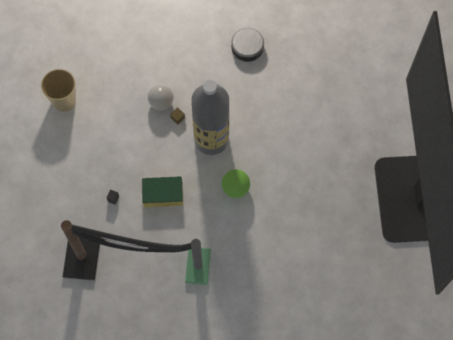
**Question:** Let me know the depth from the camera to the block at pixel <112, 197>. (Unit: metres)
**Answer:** 2.35 m.

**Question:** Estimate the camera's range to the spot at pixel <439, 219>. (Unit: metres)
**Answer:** 2.10 m.

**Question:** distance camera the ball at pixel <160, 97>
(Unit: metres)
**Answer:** 2.41 m.

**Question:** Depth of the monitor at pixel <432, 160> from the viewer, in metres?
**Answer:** 2.13 m.

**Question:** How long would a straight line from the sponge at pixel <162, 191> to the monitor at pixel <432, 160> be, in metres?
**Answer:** 0.65 m.

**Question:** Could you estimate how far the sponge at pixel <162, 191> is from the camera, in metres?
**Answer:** 2.35 m.

